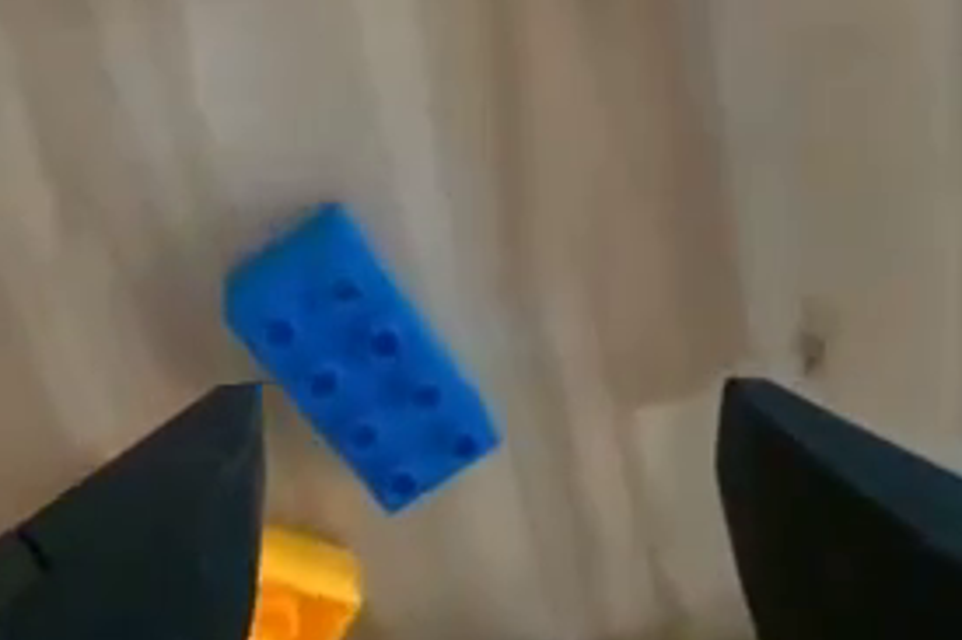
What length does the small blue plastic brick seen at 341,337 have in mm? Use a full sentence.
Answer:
Lengthwise, the small blue plastic brick seen at 341,337 comes in at around 68 millimetres.
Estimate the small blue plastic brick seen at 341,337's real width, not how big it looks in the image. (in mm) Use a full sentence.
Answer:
From the image, the width of the small blue plastic brick seen at 341,337 is estimated at 32 millimetres.
